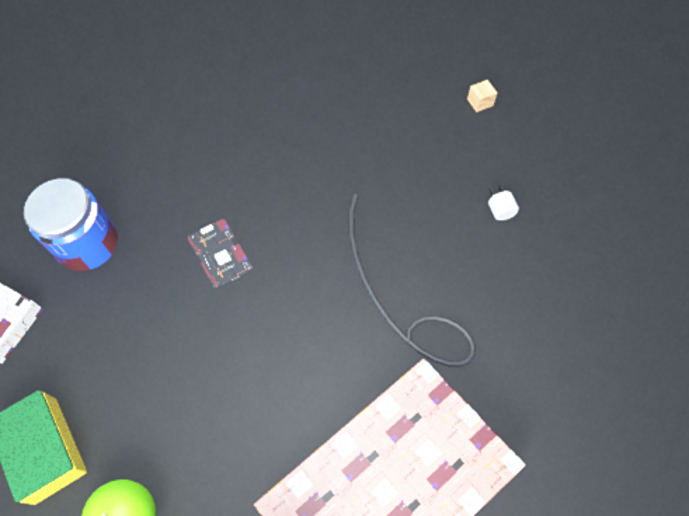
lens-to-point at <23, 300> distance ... 0.70 m
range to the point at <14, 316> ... 0.69 m
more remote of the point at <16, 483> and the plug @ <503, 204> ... The plug @ <503, 204>
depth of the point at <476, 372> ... 0.68 m
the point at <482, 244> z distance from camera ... 0.75 m
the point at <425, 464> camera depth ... 0.58 m
